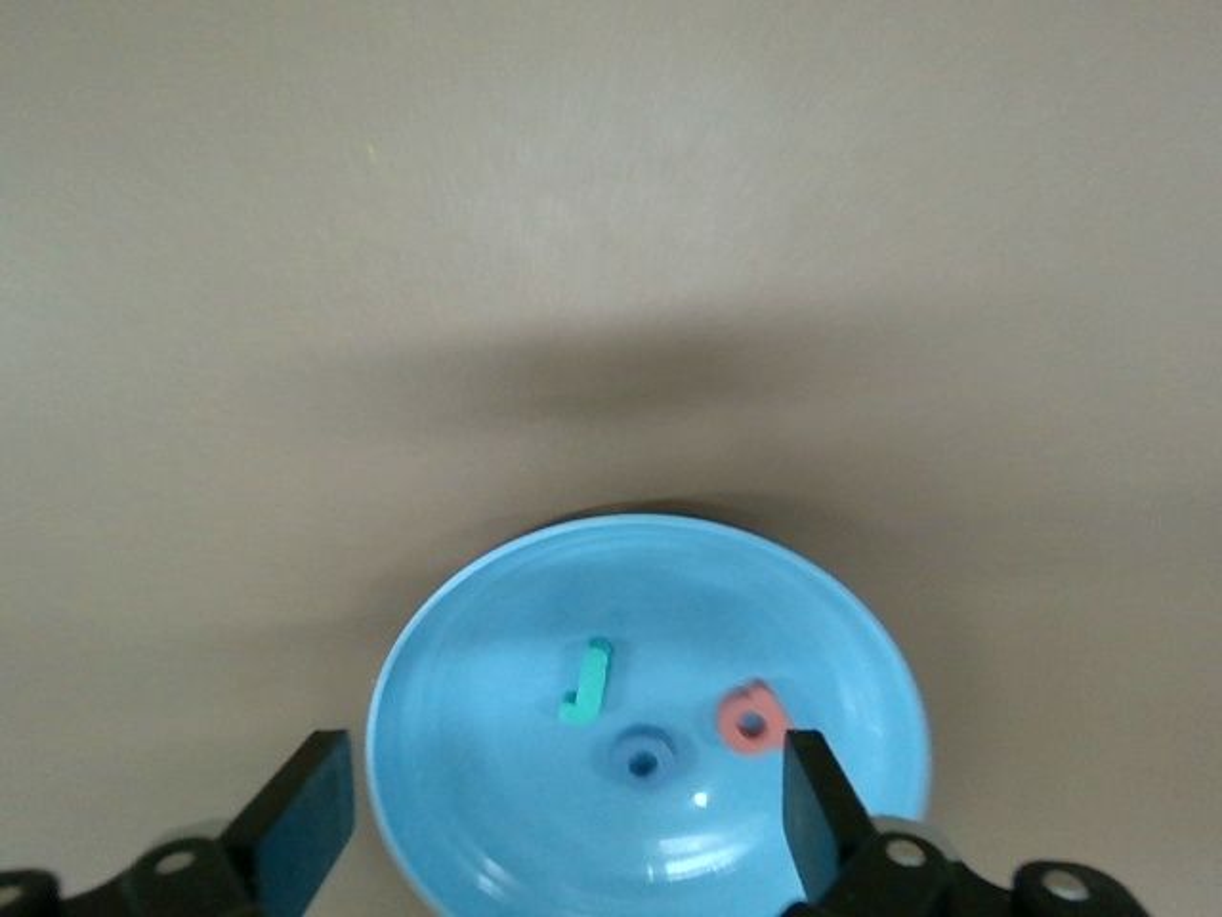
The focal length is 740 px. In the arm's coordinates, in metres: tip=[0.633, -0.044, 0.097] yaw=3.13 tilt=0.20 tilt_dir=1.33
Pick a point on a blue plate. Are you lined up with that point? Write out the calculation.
Blue plate: pixel (652, 736)
Where the gripper would land: (598, 571)
Offset right in the image ≈ 0.018 m
Offset up in the image ≈ -0.067 m
Image right, in the arm's axes = (cos(yaw), sin(yaw)) = (cos(3.13), sin(3.13)) = (-1.000, 0.012)
Image up, in the arm's axes = (-sin(yaw), cos(yaw)) = (-0.012, -1.000)
Move = offset right × image right + offset up × image up = 0.018 × (-1.000, 0.012) + (-0.067) × (-0.012, -1.000) = (-0.017, 0.067) m
New position = tip + move = (0.633, -0.044) + (-0.017, 0.067) = (0.616, 0.023) m
Length of the move = √((-0.017)² + 0.067²) = 0.069 m
Lined up (within 0.02 m)? 0.069 ≥ 0.02, so no
